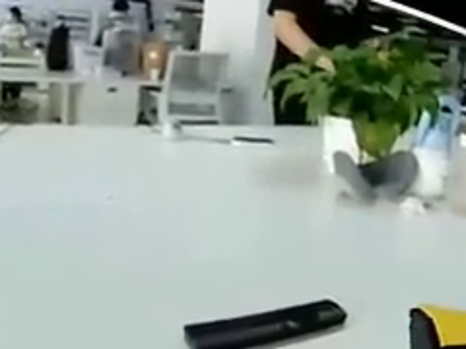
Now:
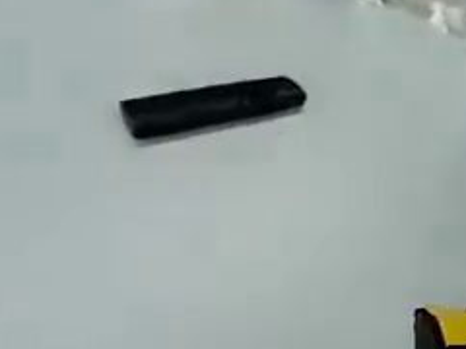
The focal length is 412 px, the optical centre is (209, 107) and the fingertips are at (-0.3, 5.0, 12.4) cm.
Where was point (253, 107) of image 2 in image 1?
[300, 327]
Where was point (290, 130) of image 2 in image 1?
[334, 348]
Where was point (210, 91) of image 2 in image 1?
[263, 315]
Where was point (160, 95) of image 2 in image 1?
[219, 321]
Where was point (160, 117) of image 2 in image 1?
[219, 337]
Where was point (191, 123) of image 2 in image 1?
[246, 342]
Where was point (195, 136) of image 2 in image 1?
out of view
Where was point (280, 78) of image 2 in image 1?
[325, 301]
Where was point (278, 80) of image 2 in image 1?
[323, 303]
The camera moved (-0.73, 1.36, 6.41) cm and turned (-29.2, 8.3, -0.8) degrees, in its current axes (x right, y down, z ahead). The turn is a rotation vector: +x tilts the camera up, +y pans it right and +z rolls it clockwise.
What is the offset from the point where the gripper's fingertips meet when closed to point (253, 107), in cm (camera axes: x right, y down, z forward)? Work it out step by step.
In image 1: (300, 327)
Lens distortion: too large to triangulate
Depth ≈ 31.6 cm
Right of the camera = (x − centre x) × depth / focal length = (253 − 209) × 31.6 / 412 = 3.4 cm
Down from the camera = (y − centre y) × depth / focal length = (107 − 107) × 31.6 / 412 = 0.0 cm
Offset = (right, down, depth) − fingertips = (3.4, 0.0, 31.6) − (-0.3, 5.0, 12.4) = (3.7, -5.0, 19.2) cm
If I closed now, would that point be between the fingertips? no
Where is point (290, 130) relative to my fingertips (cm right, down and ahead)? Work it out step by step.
In image 1: (334, 348)
Lens distortion: too large to triangulate
Depth ≈ 31.7 cm
Right of the camera = (x − centre x) × depth / focal length = (290 − 209) × 31.7 / 412 = 6.2 cm
Down from the camera = (y − centre y) × depth / focal length = (130 − 107) × 31.7 / 412 = 1.8 cm
Offset = (right, down, depth) − fingertips = (6.2, 1.8, 31.7) − (-0.3, 5.0, 12.4) = (6.5, -3.2, 19.3) cm
If I closed now, would that point be between the fingertips? no
